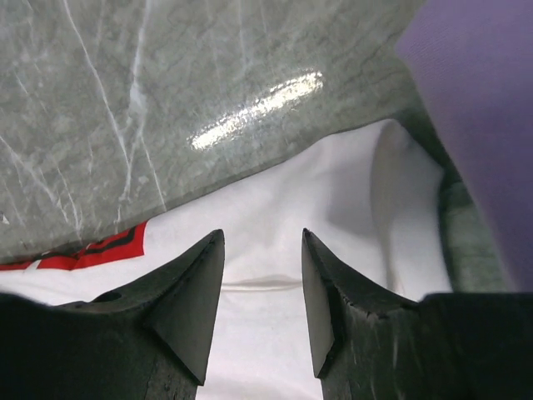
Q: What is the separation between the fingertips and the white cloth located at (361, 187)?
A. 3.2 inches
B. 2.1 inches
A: B
